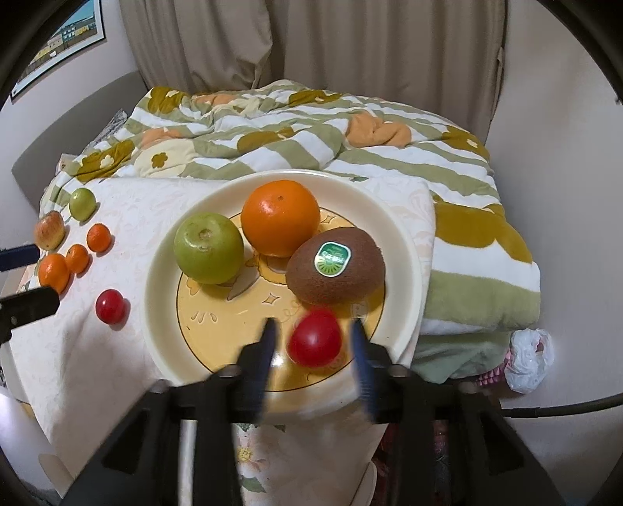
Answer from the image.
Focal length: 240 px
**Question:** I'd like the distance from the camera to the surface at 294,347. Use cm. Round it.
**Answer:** 12 centimeters

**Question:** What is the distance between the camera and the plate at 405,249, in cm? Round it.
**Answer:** 16 centimeters

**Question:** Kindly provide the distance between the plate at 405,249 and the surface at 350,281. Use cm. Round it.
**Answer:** 5 centimeters

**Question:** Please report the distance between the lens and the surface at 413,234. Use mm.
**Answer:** 188 millimeters

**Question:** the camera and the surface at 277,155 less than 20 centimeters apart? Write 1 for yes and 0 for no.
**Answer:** 0

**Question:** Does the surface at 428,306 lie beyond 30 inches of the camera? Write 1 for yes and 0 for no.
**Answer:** 0

